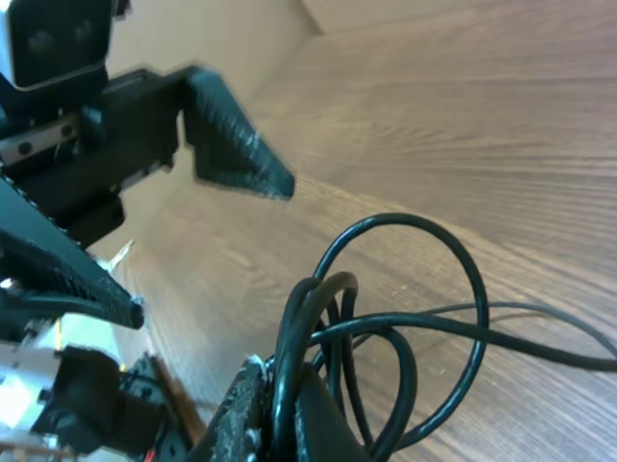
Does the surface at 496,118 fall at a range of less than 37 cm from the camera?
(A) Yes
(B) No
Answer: (B) No
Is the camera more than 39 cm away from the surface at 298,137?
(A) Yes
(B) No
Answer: (A) Yes
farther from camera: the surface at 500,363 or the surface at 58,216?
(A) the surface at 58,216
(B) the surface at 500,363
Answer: (B) the surface at 500,363
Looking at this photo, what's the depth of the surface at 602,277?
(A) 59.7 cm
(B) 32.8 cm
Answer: (B) 32.8 cm
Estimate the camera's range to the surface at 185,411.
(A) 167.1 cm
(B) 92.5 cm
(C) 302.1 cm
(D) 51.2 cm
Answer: (D) 51.2 cm
